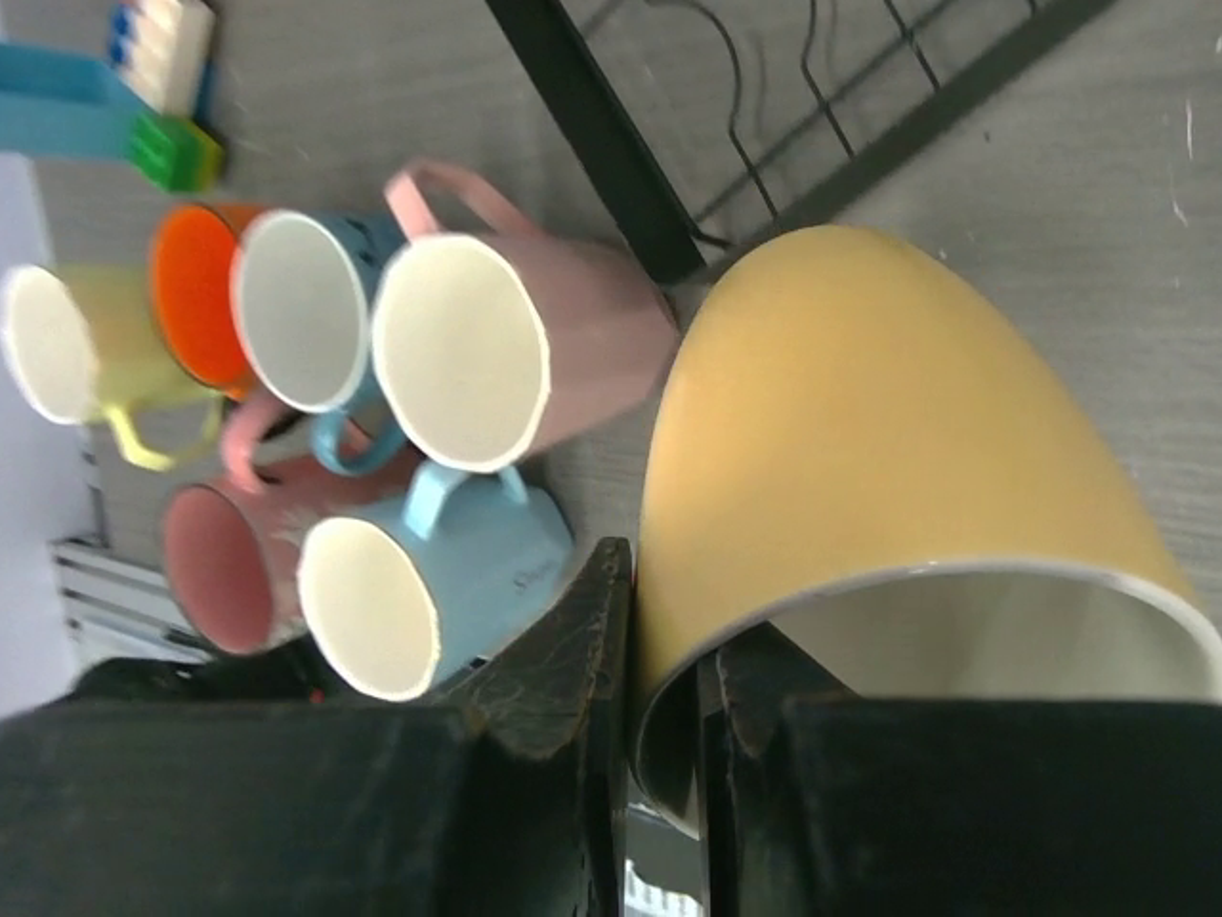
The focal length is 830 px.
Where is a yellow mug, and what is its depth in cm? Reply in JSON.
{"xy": [92, 367], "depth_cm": 40.8}
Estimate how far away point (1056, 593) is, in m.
0.139
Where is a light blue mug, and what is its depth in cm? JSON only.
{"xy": [430, 572], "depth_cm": 33.4}
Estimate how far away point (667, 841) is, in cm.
44.6
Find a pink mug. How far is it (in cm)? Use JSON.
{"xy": [526, 335], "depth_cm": 29.4}
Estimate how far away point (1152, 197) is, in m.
0.276
